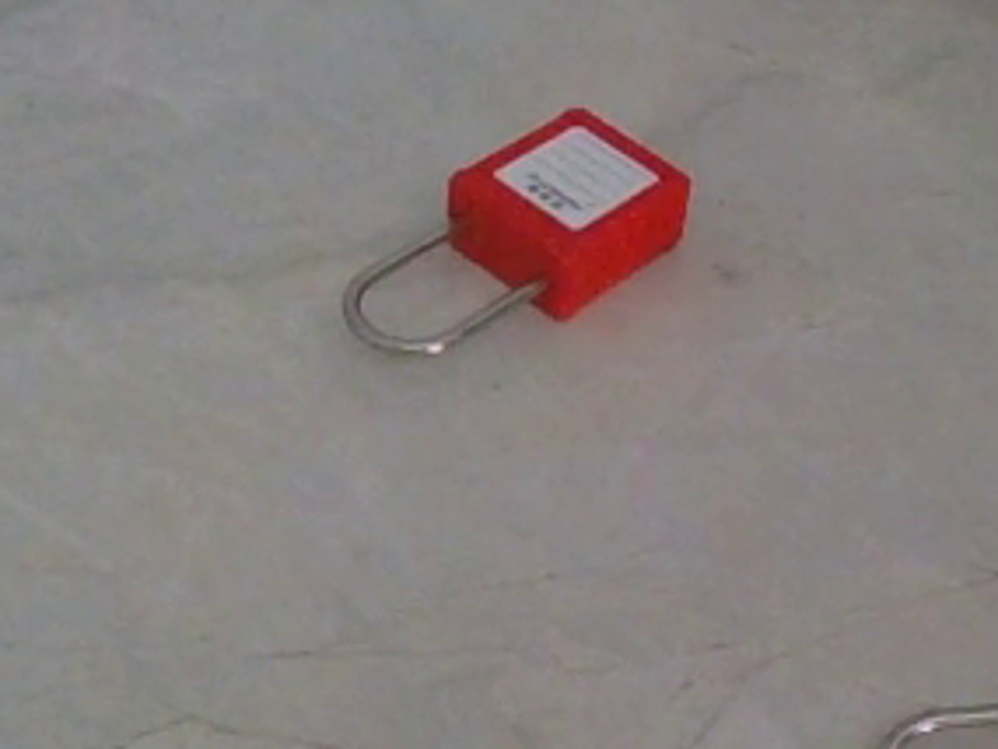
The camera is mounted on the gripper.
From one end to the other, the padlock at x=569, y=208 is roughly 3.3 inches.
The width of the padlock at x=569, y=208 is 1.6 inches.
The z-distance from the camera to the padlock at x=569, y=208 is 12.4 inches.
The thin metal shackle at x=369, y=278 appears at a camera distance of 12.5 inches.
